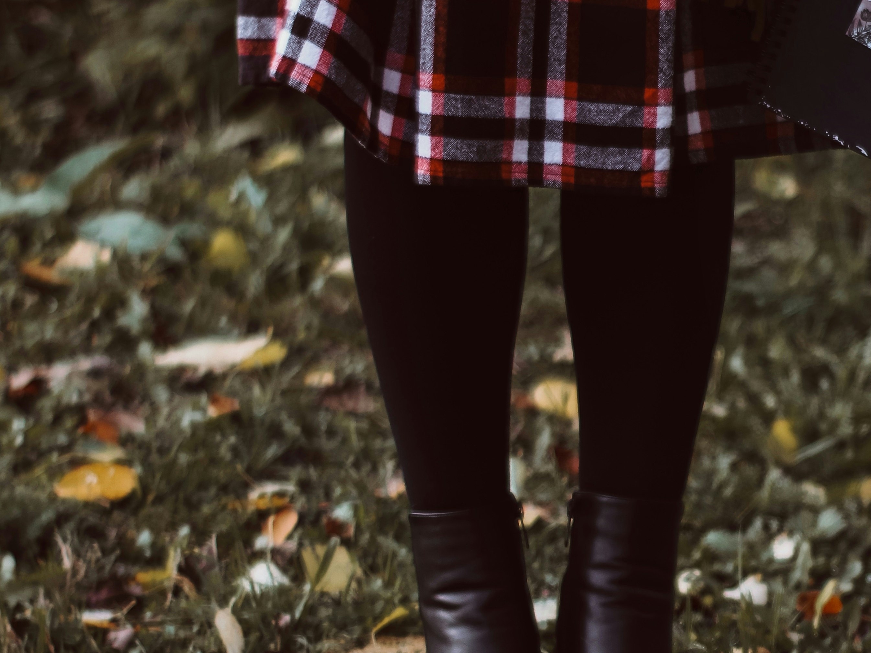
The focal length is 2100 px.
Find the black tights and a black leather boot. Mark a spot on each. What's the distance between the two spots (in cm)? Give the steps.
Black tights: pixel (478, 304), depth ≈ 135.4 cm
Black leather boot: pixel (620, 646), depth ≈ 139.7 cm
Gap across the image ≈ 24.6 cm
Depth gap = 139.7 - 135.4 = 4.3 cm
Distance = sqrt(gap across the image^2 + depth gap^2) = sqrt(24.6^2 + 4.3^2) = 25.0 cm
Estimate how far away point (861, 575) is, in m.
1.676
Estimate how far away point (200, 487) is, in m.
1.789
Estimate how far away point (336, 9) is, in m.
1.274
